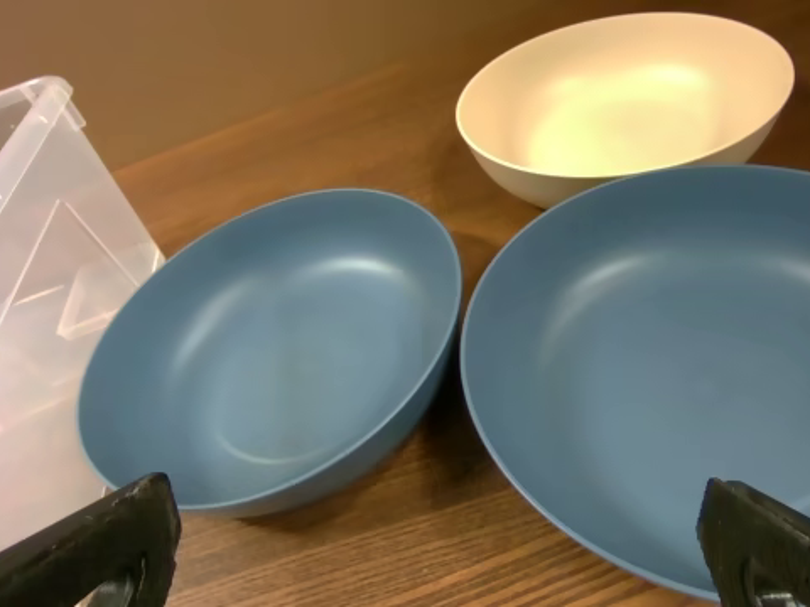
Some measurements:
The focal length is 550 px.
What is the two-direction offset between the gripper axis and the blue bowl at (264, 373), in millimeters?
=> Left 108 millimeters and down 95 millimeters
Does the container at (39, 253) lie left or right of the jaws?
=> Left
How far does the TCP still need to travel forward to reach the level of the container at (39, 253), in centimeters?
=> Around 19.0 centimeters
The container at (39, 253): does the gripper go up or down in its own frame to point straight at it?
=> Down
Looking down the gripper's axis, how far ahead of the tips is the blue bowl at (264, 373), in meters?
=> Around 0.193 meters
